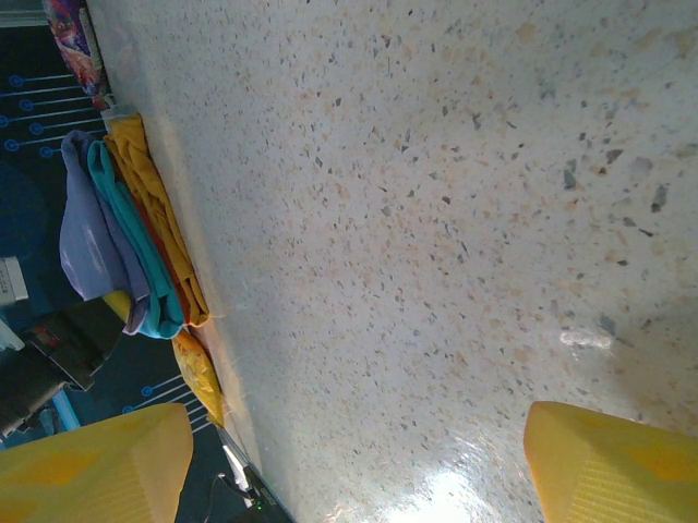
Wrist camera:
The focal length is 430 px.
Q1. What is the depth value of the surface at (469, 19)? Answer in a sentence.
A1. The surface at (469, 19) appears at a camera distance of 9.0 centimetres.

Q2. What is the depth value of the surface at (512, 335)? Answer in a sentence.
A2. The surface at (512, 335) appears at a camera distance of 11.1 centimetres.

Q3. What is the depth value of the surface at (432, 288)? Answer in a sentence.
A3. The surface at (432, 288) appears at a camera distance of 13.2 centimetres.

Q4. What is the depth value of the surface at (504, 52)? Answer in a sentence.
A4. The surface at (504, 52) appears at a camera distance of 8.6 centimetres.

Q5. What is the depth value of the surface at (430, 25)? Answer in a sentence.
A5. The surface at (430, 25) appears at a camera distance of 9.9 centimetres.

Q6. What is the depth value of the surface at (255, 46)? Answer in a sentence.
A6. The surface at (255, 46) appears at a camera distance of 17.2 centimetres.

